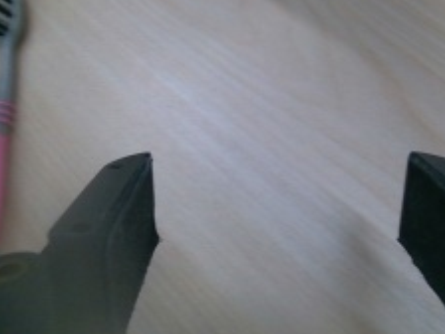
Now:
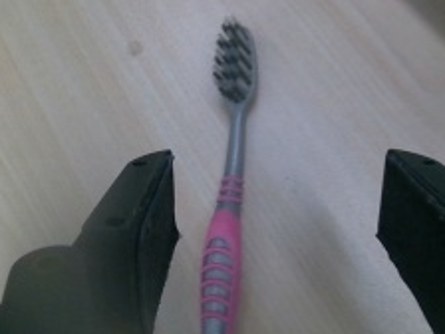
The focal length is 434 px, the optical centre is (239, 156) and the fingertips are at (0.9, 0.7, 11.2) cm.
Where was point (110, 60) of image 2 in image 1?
out of view
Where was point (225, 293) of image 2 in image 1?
out of view
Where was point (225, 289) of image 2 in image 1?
out of view
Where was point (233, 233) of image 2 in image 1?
out of view
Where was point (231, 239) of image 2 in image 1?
out of view
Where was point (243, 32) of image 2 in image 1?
out of view
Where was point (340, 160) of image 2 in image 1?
[109, 70]
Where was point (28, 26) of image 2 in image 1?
out of view
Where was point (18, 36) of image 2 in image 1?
out of view
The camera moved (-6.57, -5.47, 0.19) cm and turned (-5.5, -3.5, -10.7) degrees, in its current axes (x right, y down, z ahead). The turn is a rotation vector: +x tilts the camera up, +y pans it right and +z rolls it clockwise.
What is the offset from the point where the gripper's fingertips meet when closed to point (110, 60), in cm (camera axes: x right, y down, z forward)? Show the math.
Same point in image 1: out of view, so can't triangulate
Depth ~ 17.1 cm
Right of the camera = (x - centre x) * depth / focal length = (110 - 239) * 17.1 / 434 = -5.1 cm
Down from the camera = (y - centre y) * depth / focal length = (60 - 156) * 17.1 / 434 = -3.8 cm
From the fingertips = (right, down, depth) - fingertips = (-5.1, -3.8, 17.1) - (0.9, 0.7, 11.2) = (-6.0, -4.5, 5.9) cm
Between the fingers? no
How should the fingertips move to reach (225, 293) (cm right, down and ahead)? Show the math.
Same point in image 1: out of view, so can't triangulate
Depth ~ 13.4 cm
Right of the camera = (x - centre x) * depth / focal length = (225 - 239) * 13.4 / 434 = -0.4 cm
Down from the camera = (y - centre y) * depth / focal length = (293 - 156) * 13.4 / 434 = 4.2 cm
From the fingertips = (right, down, depth) - fingertips = (-0.4, 4.2, 13.4) - (0.9, 0.7, 11.2) = (-1.3, 3.5, 2.2) cm
Between the fingers? no
